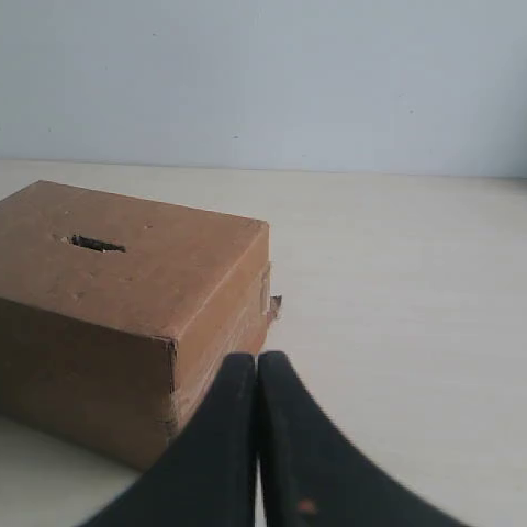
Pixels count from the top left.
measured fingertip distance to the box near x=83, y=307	18.8 cm
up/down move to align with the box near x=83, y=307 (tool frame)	down 5.9 cm
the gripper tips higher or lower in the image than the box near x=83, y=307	lower
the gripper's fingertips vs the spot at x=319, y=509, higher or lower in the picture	higher
